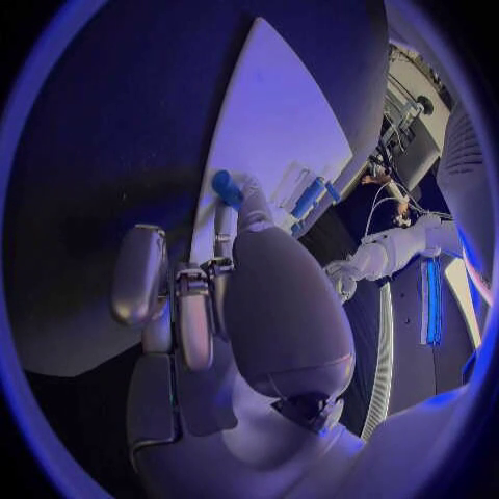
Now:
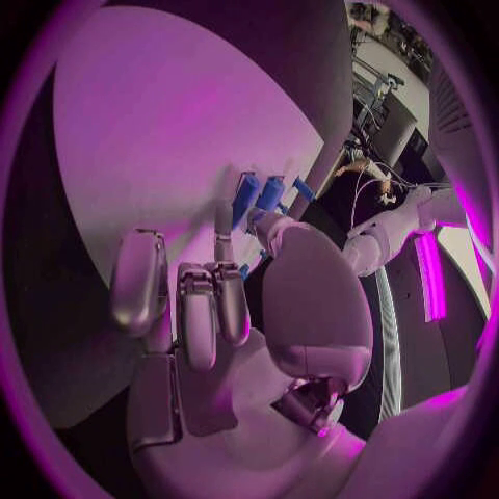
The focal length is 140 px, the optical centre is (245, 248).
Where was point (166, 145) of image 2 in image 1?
[273, 138]
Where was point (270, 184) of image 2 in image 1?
[316, 182]
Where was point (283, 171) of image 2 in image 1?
[322, 173]
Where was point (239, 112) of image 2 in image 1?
[310, 129]
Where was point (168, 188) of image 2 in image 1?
[263, 166]
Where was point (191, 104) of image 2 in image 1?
[292, 118]
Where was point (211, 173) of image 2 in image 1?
[285, 163]
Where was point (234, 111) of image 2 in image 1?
[308, 128]
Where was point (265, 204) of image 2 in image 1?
[310, 195]
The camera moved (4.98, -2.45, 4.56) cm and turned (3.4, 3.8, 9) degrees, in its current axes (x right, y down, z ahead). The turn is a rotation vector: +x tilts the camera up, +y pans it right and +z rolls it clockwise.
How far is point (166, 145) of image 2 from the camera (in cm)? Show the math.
In image 1: (273, 138)
Lens distortion: too large to triangulate
Estimated depth ~ 6.3 cm
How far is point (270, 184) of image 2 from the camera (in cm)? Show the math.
In image 1: (316, 182)
Lens distortion: too large to triangulate
Estimated depth ~ 13.5 cm
